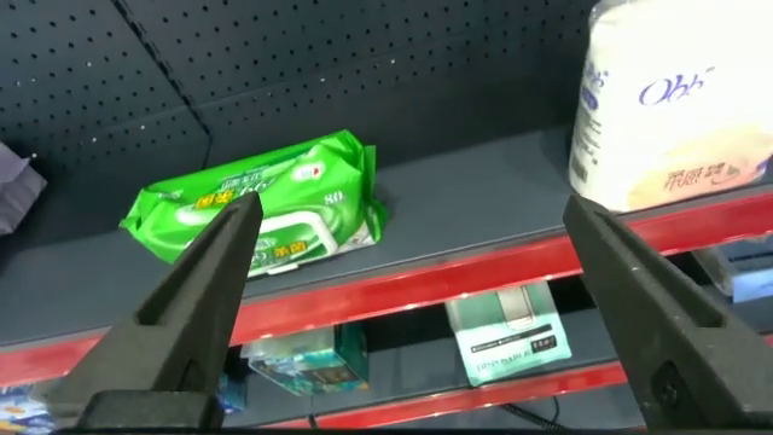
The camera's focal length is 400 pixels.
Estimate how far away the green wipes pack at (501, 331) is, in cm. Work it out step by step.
Physical size ≈ 16.9 cm
Edges: (458, 345), (557, 314)
Apparent size = √((557 - 458)² + (345 - 314)²) = 104 px
Depth = focal length · physical size / apparent size = 400 · 16.9 / 104 = 65.0 cm
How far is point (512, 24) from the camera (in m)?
0.490
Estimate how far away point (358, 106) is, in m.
0.534
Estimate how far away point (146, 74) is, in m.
0.504
